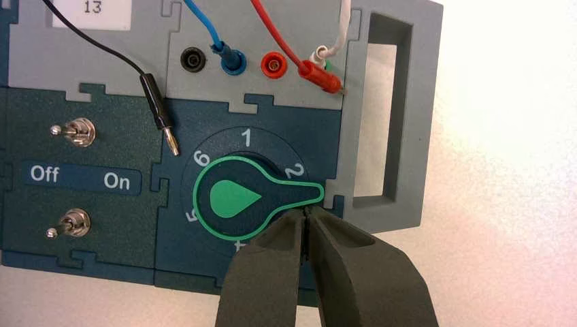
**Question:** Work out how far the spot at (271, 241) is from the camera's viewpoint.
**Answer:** 3.6 in

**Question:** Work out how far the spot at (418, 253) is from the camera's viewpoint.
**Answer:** 9.5 in

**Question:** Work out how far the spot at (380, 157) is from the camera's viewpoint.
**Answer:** 9.5 in

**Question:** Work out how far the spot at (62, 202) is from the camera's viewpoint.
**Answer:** 6.8 in

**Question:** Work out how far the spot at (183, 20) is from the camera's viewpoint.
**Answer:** 6.4 in

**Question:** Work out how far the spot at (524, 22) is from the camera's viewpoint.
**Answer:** 8.9 in

